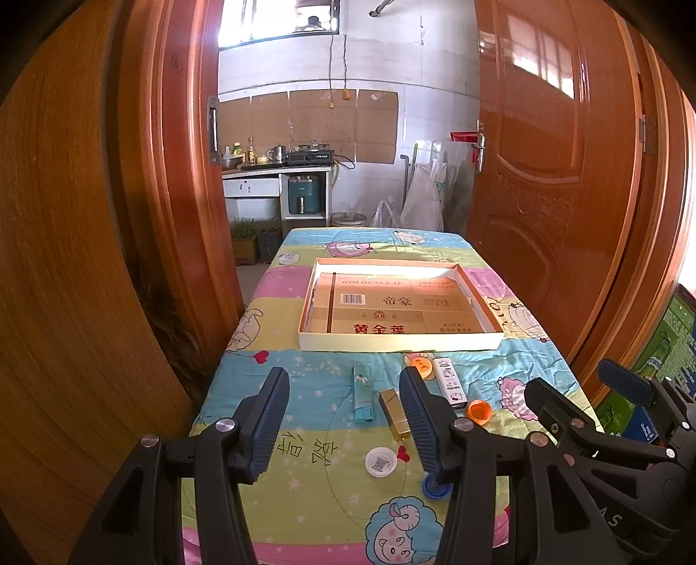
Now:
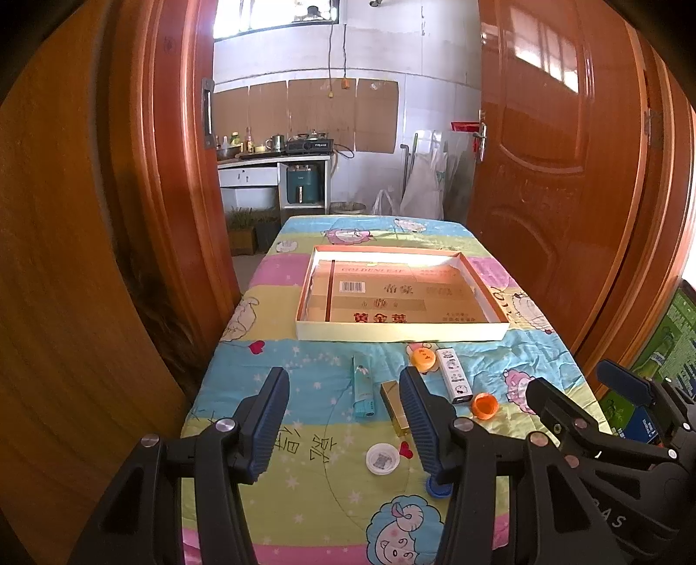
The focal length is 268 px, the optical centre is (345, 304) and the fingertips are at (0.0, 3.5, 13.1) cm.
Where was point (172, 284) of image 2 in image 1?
[179, 293]
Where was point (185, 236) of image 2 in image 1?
[192, 249]
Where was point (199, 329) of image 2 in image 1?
[204, 336]
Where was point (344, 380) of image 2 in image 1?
[344, 389]
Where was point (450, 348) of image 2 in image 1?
[447, 358]
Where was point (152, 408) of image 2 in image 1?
[159, 413]
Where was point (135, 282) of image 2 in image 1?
[143, 292]
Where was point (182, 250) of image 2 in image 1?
[189, 262]
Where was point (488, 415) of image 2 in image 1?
[483, 421]
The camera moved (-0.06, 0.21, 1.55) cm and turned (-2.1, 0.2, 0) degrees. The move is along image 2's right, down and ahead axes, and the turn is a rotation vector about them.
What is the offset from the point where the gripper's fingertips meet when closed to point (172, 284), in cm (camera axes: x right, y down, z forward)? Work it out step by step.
Match in image 1: (179, 293)
Lens distortion: too large to triangulate
Estimated depth ~ 26.0 cm
Right of the camera ~ -19.9 cm
Down from the camera ~ -2.3 cm
Offset = (right, down, depth) - fingertips = (-19.9, -2.3, 26.0) - (0.0, 3.5, 13.1) = (-19.9, -5.8, 12.9) cm
Between the fingers? no
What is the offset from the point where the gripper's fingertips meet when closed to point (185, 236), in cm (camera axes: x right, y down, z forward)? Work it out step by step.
Match in image 1: (192, 249)
Lens distortion: too large to triangulate
Estimated depth ~ 26.3 cm
Right of the camera ~ -18.7 cm
Down from the camera ~ -7.8 cm
Offset = (right, down, depth) - fingertips = (-18.7, -7.8, 26.3) - (0.0, 3.5, 13.1) = (-18.7, -11.3, 13.2) cm
Between the fingers? no
